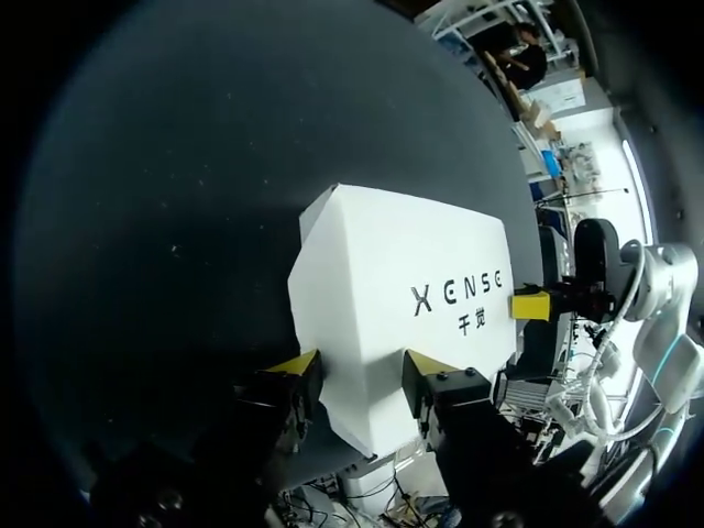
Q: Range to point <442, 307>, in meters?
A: 0.136
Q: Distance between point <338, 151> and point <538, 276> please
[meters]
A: 0.566
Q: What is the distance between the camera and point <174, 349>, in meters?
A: 0.082
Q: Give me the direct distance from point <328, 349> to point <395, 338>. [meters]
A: 0.034
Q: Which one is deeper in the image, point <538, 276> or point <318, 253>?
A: point <538, 276>
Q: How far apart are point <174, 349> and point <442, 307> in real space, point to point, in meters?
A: 0.153
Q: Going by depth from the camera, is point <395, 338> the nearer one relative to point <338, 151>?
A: Yes.
